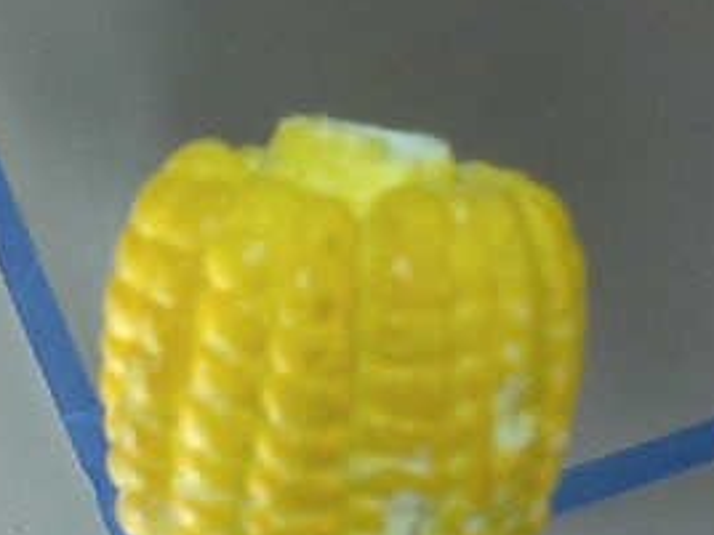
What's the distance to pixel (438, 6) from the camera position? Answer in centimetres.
Looks like 24.8 centimetres.

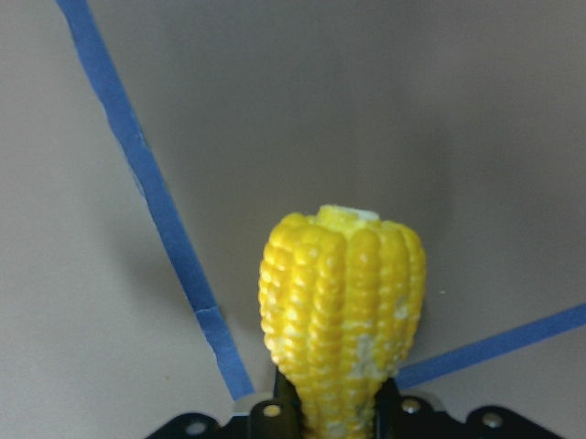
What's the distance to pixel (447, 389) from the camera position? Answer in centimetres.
Looks like 18.8 centimetres.

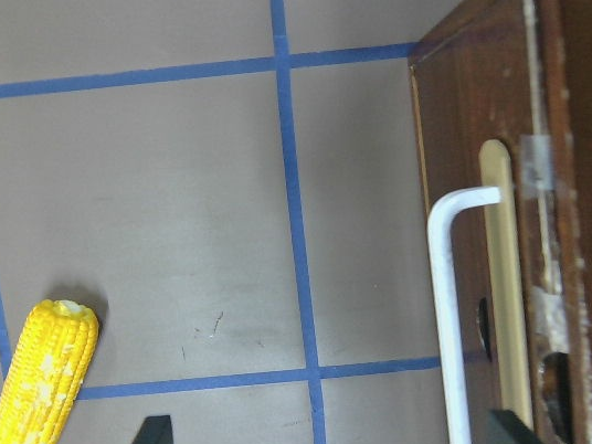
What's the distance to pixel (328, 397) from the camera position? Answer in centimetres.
Looks like 40.9 centimetres.

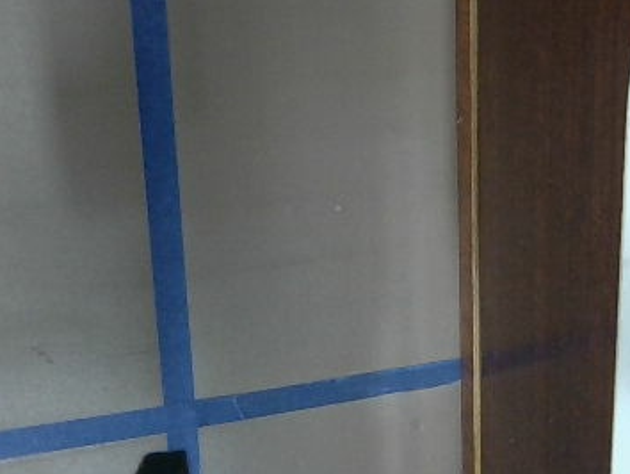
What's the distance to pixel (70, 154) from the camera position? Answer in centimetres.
Looks like 24.8 centimetres.

